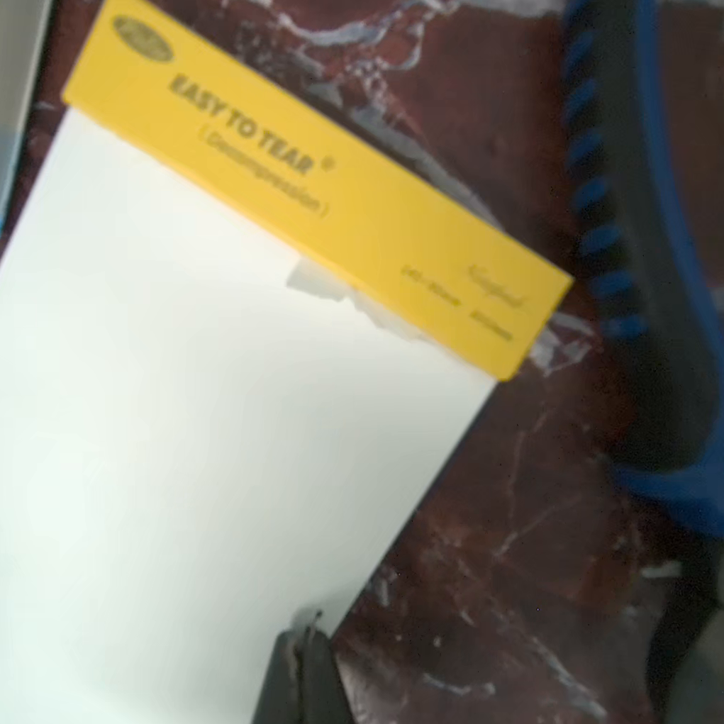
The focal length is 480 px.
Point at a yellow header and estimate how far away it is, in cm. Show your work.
Pixel: (155, 83)
Endpoints: (88, 39), (539, 330)
Span in pixels = √((539 - 88)² + (330 - 39)²) = 537 px
Real span ≈ 9.1 cm
Distance = focal length · real span / span in pixels = 480 · 9.1 / 537 = 8.1 cm
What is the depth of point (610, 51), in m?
0.077
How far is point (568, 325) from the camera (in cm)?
9.7
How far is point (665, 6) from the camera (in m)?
0.091
